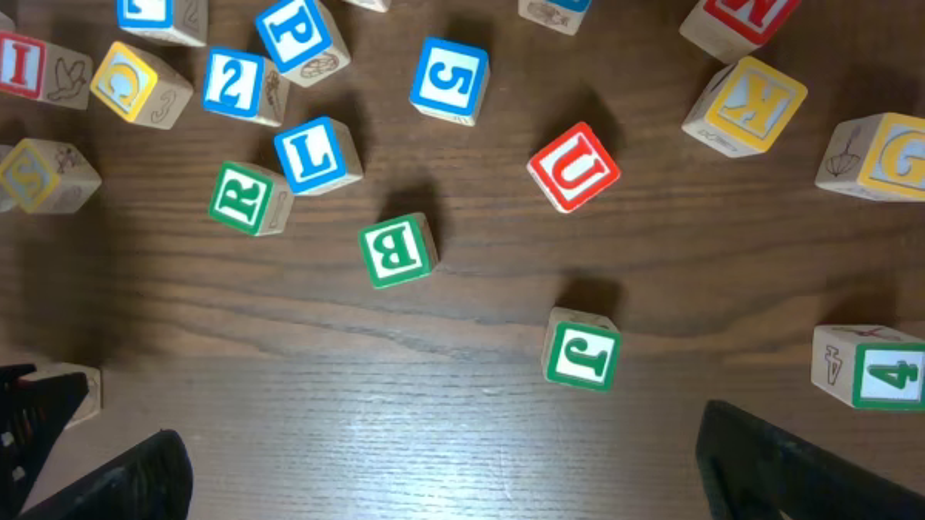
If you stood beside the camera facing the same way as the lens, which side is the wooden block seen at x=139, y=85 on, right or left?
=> Left.
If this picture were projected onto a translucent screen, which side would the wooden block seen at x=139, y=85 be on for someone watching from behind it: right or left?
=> Right.
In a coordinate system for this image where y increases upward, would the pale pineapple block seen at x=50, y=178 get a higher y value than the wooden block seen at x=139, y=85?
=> No.
